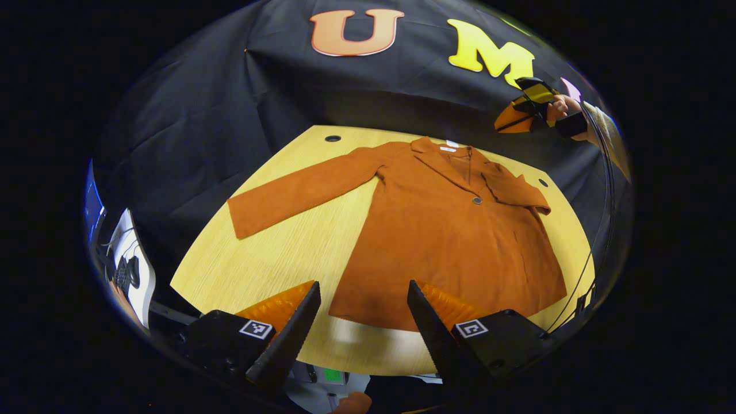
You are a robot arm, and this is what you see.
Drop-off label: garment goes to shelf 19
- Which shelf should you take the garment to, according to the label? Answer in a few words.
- Shelf 19
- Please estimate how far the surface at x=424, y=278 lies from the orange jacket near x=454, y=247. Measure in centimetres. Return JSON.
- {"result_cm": 8.2}
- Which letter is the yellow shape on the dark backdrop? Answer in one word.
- M
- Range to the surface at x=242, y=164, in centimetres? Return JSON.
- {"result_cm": 61.3}
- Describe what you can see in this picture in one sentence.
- A rust-brown jacket lies spread out on a light wooden table in front of a dark cloth backdrop with colourful letters, while a hand holds a gripper at the right and two gripper jaws show in the foreground.
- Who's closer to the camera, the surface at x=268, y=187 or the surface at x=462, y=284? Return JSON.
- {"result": "surface at x=462, y=284"}
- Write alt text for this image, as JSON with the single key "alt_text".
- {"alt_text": "Fisheye view from a gripper of a long-sleeved brown garment laid on a wooden tabletop, with big bright letters on a black backdrop behind it."}
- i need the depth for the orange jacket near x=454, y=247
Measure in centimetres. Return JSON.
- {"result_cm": 26.9}
